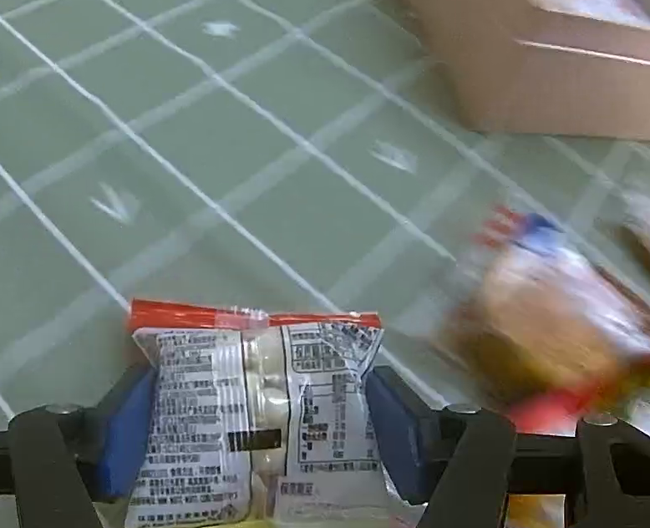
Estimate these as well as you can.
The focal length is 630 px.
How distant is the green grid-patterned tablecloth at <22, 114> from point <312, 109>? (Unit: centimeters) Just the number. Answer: 11.6
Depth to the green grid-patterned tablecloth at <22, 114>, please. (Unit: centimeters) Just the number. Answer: 21.5
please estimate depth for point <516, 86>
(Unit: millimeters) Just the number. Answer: 244
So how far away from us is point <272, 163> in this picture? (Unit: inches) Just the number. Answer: 9.0
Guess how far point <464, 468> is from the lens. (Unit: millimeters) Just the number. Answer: 79
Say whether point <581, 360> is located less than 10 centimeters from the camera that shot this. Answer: No
